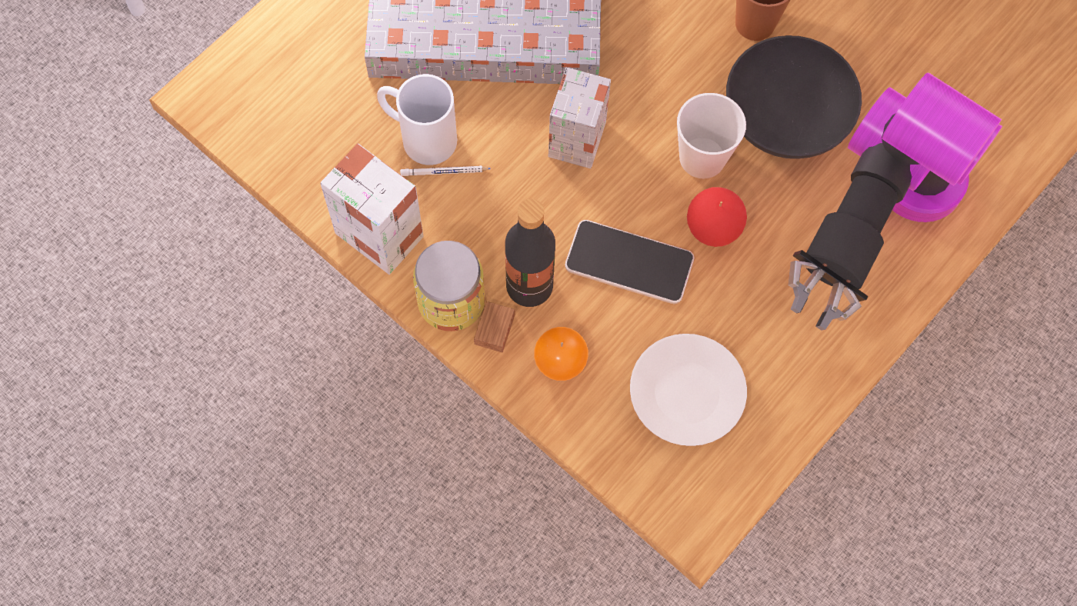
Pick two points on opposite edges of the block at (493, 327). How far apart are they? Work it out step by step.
Physical size ~ 5.7 cm
Edge pixels: (487, 347), (501, 305)
Apparent size = sqrt((501 - 487)**2 + (347 - 305)**2) = 44 px
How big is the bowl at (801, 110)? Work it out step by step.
Physical size ~ 17.1 cm
Edge pixels: (770, 38), (821, 154)
Apparent size = sqrt((821 - 770)**2 + (154 - 38)**2) = 127 px
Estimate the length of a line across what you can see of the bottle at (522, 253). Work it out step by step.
Physical size ~ 5.8 cm
Edge pixels: (505, 253), (555, 253)
Apparent size = 555 - 505 = 50 px
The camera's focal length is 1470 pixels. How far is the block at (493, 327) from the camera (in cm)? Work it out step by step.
Distance = focal length * physical size / apparent size = 1470 * 5.7 / 44 = 190.4 cm
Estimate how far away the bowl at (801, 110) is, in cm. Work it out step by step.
Distance = focal length * physical size / apparent size = 1470 * 17.1 / 127 = 197.9 cm
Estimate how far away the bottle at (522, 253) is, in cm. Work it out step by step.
Distance = focal length * physical size / apparent size = 1470 * 5.8 / 50 = 170.5 cm
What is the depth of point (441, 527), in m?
2.392
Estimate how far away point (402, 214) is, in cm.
177.3
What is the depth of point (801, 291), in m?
1.661
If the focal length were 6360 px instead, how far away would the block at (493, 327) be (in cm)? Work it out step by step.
Distance = focal length * physical size / apparent size = 6360 * 5.7 / 44 = 823.9 cm
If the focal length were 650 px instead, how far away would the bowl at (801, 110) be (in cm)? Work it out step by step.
Distance = focal length * physical size / apparent size = 650 * 17.1 / 127 = 87.5 cm
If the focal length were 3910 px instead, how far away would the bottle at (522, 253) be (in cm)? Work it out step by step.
Distance = focal length * physical size / apparent size = 3910 * 5.8 / 50 = 453.6 cm
